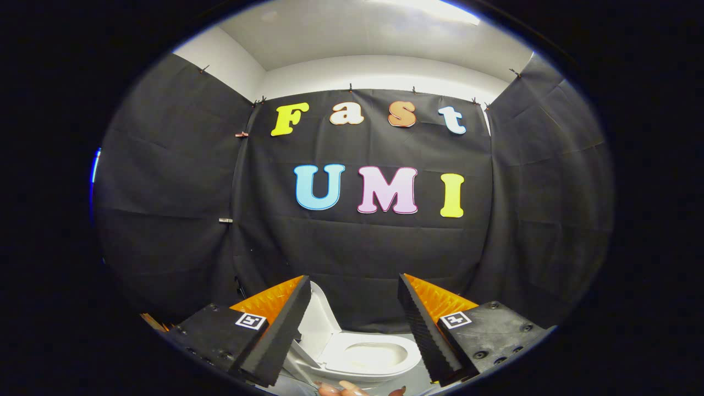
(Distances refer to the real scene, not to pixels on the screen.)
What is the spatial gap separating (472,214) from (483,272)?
459 mm

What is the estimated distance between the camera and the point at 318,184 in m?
1.093

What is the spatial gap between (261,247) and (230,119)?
1160mm

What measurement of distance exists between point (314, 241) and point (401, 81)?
183.0 centimetres

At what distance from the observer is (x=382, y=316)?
954 millimetres

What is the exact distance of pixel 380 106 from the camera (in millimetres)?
1254

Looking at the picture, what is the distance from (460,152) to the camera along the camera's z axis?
1115mm

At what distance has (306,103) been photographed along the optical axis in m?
1.259

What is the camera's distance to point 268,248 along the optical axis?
1058mm

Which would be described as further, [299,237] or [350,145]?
[350,145]

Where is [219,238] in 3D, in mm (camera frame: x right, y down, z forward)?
(-932, 262, 936)

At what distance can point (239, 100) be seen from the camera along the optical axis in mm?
1045

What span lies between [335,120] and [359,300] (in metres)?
1.449

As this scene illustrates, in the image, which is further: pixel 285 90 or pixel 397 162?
pixel 285 90

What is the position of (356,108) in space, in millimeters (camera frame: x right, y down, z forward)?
(-5, -883, 1250)

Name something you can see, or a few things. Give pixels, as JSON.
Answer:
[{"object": "white toilet", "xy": [368, 357]}]

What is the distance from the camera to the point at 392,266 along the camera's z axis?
3.203 feet

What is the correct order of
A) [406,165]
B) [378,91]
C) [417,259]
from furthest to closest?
[378,91] → [406,165] → [417,259]
